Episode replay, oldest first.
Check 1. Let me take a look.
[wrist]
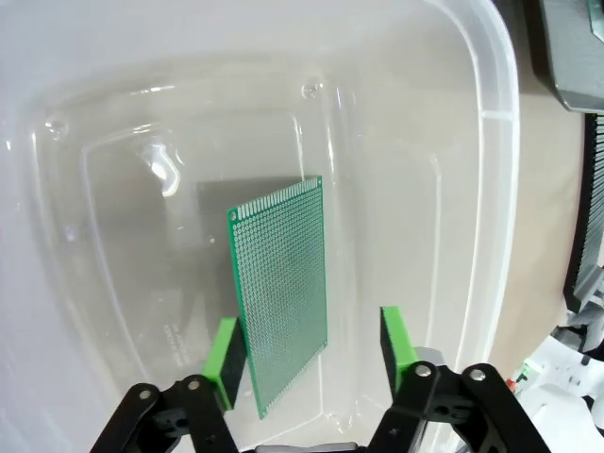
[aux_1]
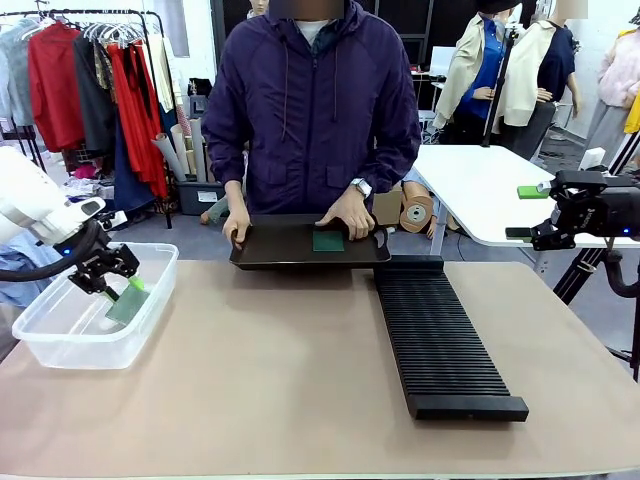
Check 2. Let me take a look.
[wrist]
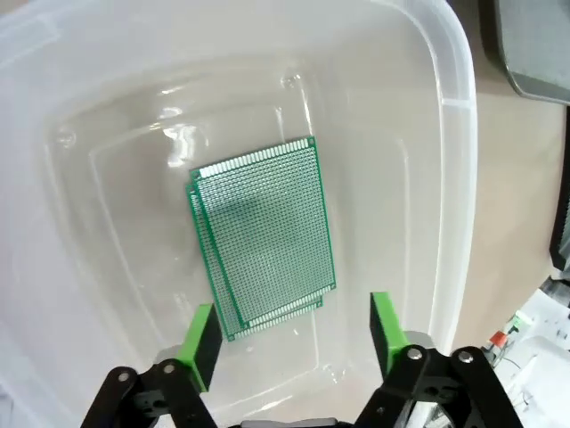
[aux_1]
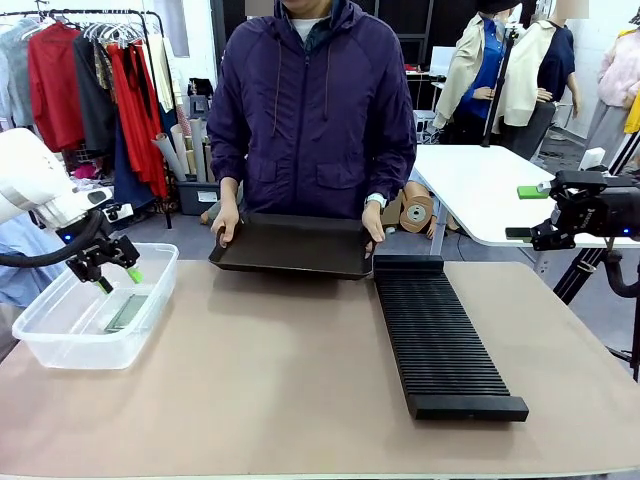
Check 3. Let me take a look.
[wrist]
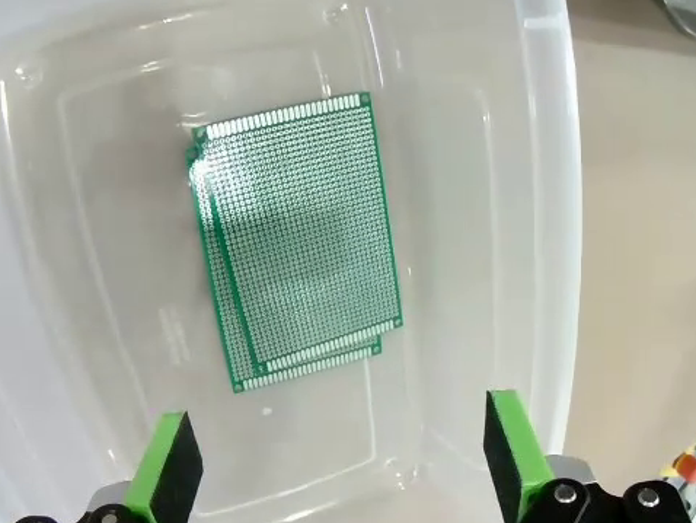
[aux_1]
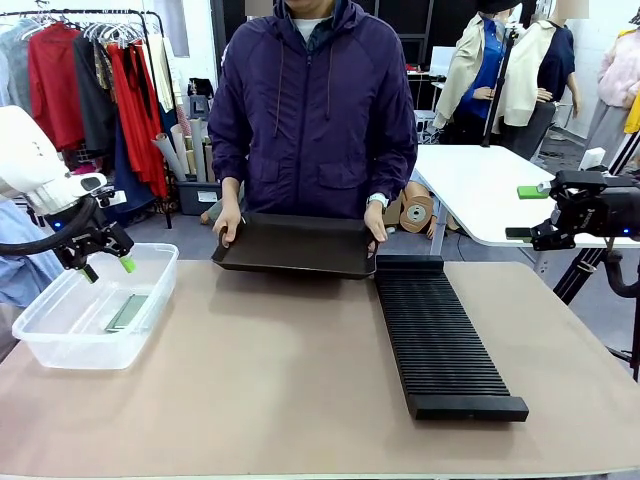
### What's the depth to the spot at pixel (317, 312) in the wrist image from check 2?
Approx. 253 millimeters.

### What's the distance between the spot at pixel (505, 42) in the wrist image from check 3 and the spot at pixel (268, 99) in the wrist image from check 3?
Approx. 102 millimeters.

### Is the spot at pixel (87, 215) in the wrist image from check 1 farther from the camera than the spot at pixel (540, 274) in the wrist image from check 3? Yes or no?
No.

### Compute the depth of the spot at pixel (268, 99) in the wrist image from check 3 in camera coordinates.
Approx. 216 millimeters.

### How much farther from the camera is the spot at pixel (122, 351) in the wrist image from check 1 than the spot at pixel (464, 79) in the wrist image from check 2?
54 millimeters.

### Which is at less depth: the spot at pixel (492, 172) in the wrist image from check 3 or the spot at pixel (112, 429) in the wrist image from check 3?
The spot at pixel (492, 172) in the wrist image from check 3.

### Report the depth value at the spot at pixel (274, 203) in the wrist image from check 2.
Approx. 203 millimeters.

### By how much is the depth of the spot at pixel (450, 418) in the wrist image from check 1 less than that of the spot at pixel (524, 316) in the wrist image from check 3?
110 millimeters.

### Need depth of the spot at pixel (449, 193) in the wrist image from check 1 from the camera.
Approx. 150 millimeters.

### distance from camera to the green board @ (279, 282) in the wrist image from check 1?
Approx. 171 millimeters.

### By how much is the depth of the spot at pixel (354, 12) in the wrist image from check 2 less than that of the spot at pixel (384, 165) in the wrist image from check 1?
71 millimeters.

